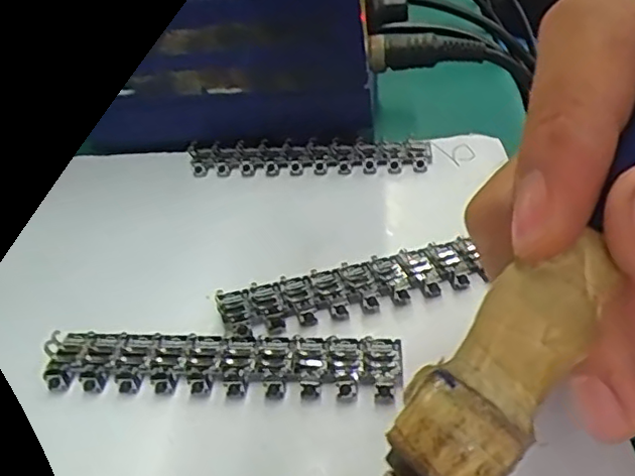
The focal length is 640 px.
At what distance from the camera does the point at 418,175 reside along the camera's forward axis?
27.9 cm

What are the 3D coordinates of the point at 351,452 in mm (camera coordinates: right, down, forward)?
(9, 59, 175)

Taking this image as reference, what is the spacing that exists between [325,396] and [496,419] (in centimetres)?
8.8

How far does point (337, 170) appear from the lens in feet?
0.925

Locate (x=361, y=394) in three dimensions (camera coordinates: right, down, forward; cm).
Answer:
(1.3, 4.6, 18.8)

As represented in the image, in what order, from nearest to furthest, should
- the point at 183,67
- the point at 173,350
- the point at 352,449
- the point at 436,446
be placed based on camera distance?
the point at 436,446, the point at 352,449, the point at 173,350, the point at 183,67

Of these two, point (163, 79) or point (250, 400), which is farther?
point (163, 79)

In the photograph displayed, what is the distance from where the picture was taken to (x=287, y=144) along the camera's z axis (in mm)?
293

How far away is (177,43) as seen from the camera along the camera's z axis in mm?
274

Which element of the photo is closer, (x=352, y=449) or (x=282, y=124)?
(x=352, y=449)

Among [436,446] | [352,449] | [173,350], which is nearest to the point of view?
[436,446]

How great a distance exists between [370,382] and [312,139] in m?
0.136

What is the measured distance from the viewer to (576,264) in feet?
0.367

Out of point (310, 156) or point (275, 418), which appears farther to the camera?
point (310, 156)

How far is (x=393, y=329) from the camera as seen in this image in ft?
0.684

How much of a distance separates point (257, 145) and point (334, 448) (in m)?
0.157

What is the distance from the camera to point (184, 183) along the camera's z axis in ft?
0.959

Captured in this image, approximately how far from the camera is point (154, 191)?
30.0cm

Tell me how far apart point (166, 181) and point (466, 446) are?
22.2 centimetres

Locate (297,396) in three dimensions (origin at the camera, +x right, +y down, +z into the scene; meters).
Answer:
(-0.006, 0.047, 0.189)

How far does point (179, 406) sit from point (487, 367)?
11.0cm

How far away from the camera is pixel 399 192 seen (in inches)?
10.93

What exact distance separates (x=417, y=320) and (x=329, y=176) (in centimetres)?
9.3
